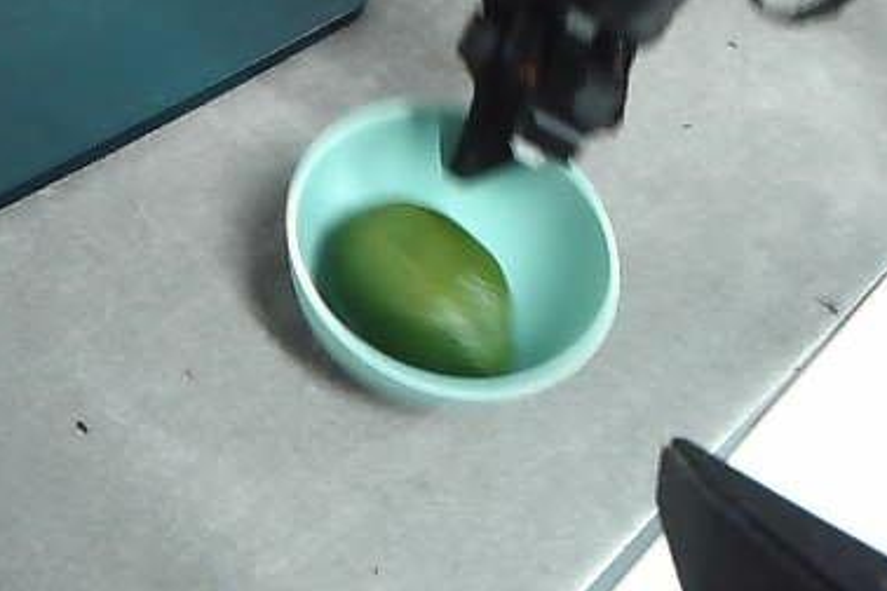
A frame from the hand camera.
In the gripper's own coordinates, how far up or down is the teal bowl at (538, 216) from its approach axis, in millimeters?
down 72 mm
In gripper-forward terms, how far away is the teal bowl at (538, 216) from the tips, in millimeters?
about 281 mm
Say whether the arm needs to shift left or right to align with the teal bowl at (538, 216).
right
